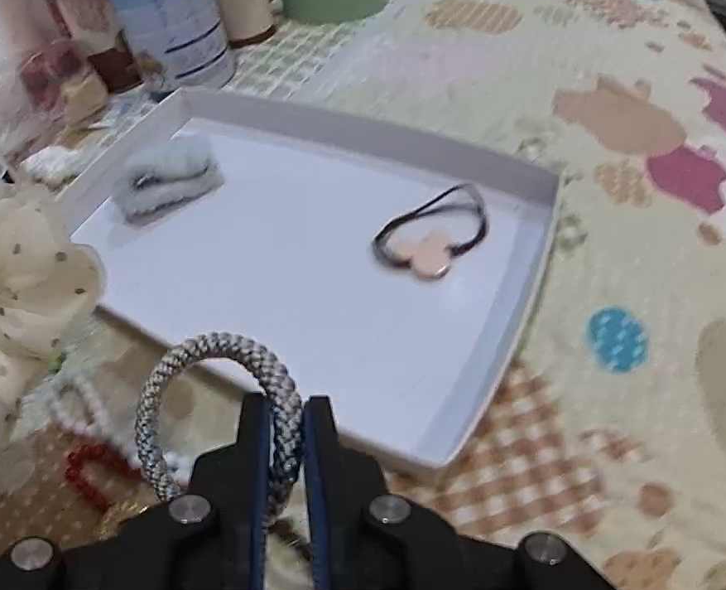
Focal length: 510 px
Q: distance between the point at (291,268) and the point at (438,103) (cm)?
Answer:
around 21.0 centimetres
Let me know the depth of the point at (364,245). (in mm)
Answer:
around 324 millimetres
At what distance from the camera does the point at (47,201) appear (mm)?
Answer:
around 172 millimetres
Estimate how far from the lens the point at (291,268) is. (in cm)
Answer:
around 31.8 centimetres
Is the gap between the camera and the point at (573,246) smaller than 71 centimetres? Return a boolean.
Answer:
true
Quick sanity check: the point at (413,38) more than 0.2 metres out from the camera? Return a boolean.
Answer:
true
